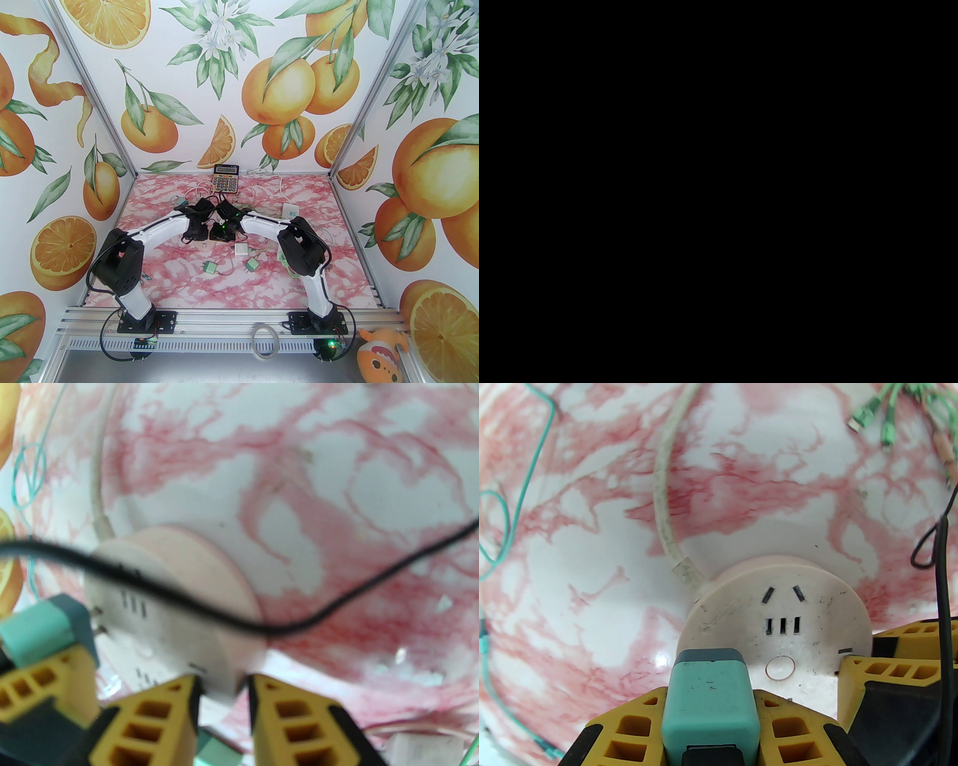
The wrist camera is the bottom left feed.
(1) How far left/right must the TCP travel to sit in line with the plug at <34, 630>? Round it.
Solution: 8 cm to the left
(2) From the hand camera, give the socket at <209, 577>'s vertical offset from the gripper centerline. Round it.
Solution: 4 cm up
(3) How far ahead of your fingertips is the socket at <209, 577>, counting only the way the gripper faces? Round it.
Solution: about 2 cm
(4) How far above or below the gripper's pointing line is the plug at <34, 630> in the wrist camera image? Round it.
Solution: 3 cm up
